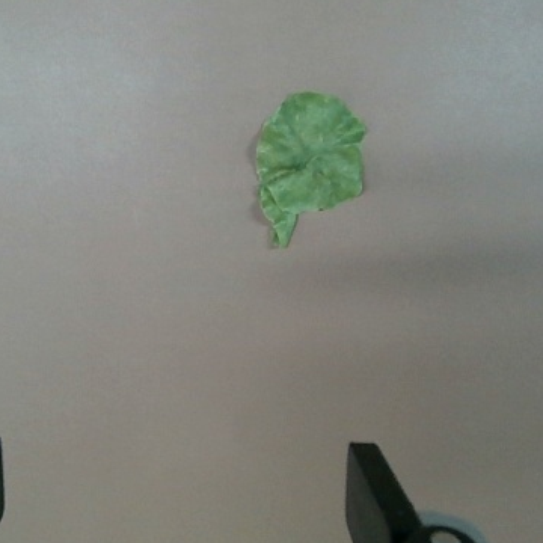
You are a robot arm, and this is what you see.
<question>How much does the wrist need to advance for the fingertips to be even with the green leaf seen at (306, 154), in cm? Leave out the unit.</question>
<answer>39.7</answer>
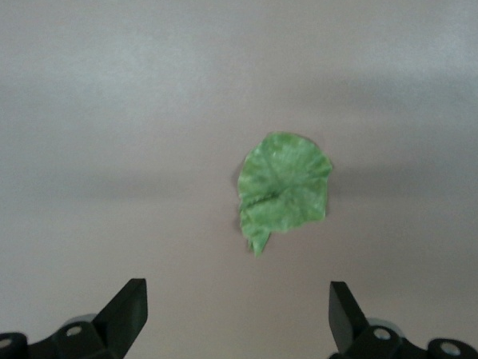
<question>How much does the wrist need to advance for the fingertips to be even with the green leaf seen at (284, 172), in cm? Leave out the unit.</question>
<answer>18.4</answer>
